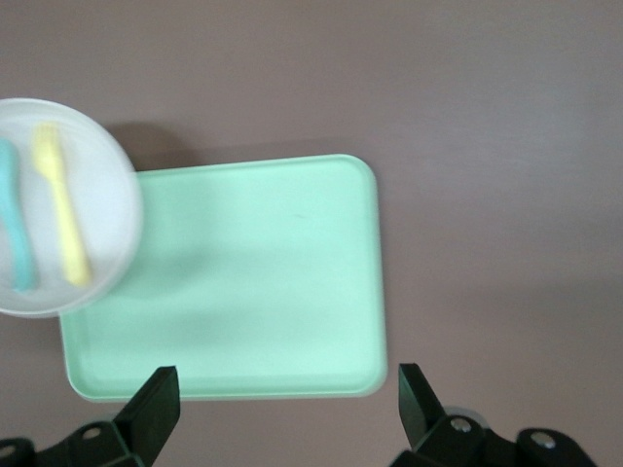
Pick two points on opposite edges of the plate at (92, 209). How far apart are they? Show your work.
Actual span ≈ 20.0 cm
Edges: (71, 108), (71, 307)
Span in pixels = 307 - 108 = 199 px
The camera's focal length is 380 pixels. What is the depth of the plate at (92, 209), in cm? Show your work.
Depth = focal length * actual span / span in pixels = 380 * 20.0 / 199 = 38.2 cm
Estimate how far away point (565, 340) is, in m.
0.392
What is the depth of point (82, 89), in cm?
42.2
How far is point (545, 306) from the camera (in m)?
0.391
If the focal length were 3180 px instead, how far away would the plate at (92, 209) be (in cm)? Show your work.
Depth = focal length * actual span / span in pixels = 3180 * 20.0 / 199 = 319.6 cm
